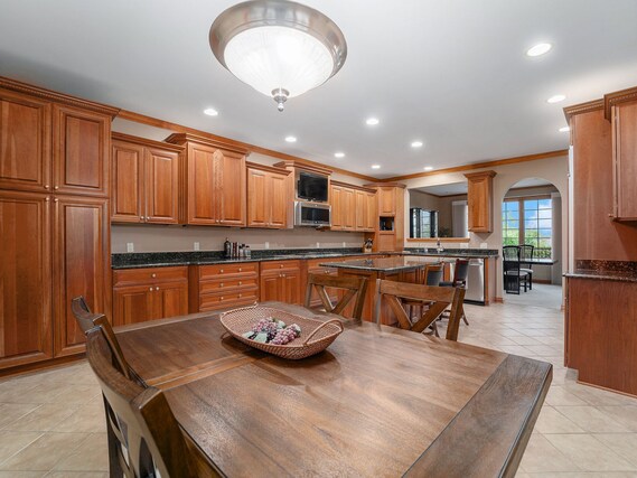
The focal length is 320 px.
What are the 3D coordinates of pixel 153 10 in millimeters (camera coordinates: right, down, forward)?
(-1047, -1453, 2027)

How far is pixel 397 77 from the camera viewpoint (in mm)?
2849

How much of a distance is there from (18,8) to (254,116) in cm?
210

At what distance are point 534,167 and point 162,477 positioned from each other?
6591mm

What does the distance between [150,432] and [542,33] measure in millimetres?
3083

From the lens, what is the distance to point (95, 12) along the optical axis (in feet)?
6.77

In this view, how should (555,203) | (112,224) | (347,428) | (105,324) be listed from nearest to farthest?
(347,428) → (105,324) → (112,224) → (555,203)

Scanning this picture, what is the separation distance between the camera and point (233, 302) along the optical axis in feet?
13.2

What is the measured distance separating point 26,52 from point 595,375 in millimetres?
5130

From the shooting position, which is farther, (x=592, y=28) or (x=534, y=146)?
(x=534, y=146)

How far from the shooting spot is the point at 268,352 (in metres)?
1.19

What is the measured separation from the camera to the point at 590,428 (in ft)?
6.37

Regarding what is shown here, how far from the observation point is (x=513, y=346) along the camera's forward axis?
3361 millimetres

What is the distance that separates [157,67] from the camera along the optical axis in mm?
2703

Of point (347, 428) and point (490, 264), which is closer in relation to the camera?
point (347, 428)

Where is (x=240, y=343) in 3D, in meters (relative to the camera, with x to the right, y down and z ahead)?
(-0.33, 0.44, 1.33)

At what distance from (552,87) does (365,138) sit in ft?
7.25

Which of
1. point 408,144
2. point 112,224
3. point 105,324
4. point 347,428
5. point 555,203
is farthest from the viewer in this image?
point 555,203

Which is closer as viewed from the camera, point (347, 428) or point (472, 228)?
point (347, 428)

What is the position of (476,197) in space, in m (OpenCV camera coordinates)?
(2.94, -0.77, 5.86)

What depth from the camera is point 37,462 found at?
66.9 inches

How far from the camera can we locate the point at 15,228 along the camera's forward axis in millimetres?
2627

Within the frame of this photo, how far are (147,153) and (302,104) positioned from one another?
186 cm
